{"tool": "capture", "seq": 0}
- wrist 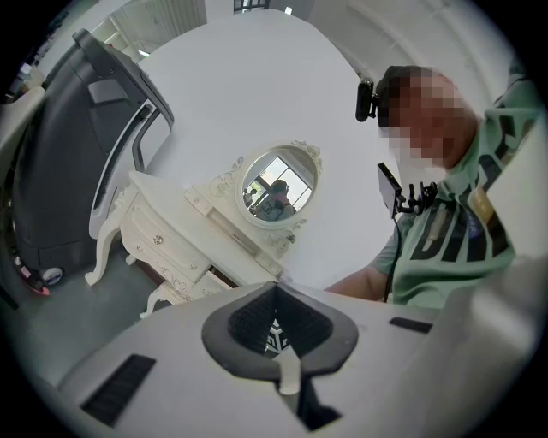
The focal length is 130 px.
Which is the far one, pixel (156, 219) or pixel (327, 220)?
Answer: Pixel (327, 220).
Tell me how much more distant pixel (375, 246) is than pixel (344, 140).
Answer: 0.197 m.
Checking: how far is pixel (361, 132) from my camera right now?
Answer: 0.950 m.
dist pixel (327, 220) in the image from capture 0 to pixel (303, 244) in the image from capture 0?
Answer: 0.260 m.
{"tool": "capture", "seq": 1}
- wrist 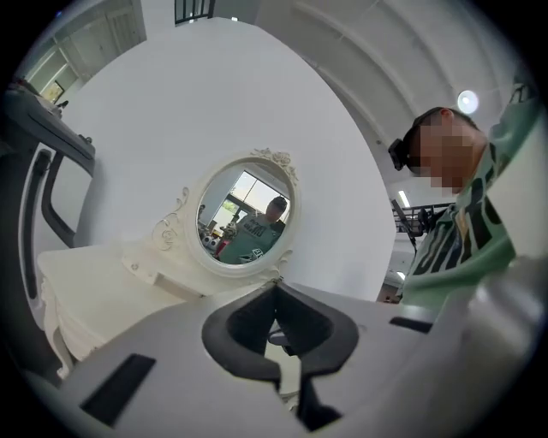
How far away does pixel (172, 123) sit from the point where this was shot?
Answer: 0.500 m.
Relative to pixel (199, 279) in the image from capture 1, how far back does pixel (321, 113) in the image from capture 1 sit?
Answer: 0.370 m.
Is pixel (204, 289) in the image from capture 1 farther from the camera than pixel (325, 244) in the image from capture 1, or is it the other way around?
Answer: Pixel (325, 244) in the image from capture 1.
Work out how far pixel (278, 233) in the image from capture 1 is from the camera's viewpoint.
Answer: 0.710 m.
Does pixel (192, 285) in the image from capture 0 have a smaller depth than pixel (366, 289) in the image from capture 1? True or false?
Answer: True.
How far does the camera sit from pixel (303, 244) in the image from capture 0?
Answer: 0.917 m.
